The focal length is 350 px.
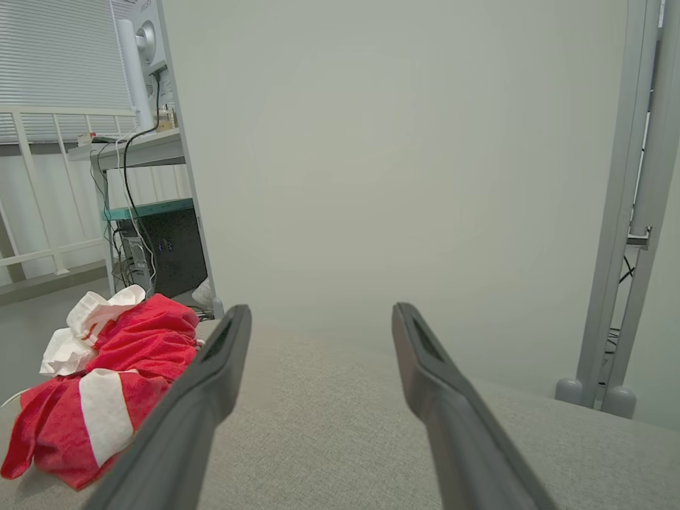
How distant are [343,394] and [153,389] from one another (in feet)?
0.616

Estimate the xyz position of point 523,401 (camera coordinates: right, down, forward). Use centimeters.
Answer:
(18.5, 14.9, 35.2)

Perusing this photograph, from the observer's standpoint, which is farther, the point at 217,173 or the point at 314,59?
the point at 217,173

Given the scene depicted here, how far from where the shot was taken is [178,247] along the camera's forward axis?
1638mm

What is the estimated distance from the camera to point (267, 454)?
279mm

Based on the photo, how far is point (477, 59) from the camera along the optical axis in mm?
559

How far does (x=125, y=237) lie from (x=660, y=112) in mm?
1757

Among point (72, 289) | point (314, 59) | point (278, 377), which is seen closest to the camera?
point (278, 377)

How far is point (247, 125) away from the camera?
838 millimetres

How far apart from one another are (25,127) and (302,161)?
2090 mm

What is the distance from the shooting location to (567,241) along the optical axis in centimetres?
54.4

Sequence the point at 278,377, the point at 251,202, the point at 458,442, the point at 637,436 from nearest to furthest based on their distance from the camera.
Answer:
the point at 458,442 < the point at 637,436 < the point at 278,377 < the point at 251,202

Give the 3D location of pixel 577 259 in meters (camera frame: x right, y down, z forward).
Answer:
(0.355, 0.008, 0.541)

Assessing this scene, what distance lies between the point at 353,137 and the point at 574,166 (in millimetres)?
368

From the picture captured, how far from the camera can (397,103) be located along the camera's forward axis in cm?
63.8

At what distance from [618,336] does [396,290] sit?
14.18 inches

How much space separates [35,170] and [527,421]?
8.552ft

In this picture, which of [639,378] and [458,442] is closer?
[458,442]

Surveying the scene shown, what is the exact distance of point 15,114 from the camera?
1815mm

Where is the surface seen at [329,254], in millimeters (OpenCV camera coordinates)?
(-25, 0, 792)

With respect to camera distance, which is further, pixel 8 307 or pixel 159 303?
pixel 8 307

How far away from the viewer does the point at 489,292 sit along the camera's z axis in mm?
620

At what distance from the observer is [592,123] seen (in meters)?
0.501
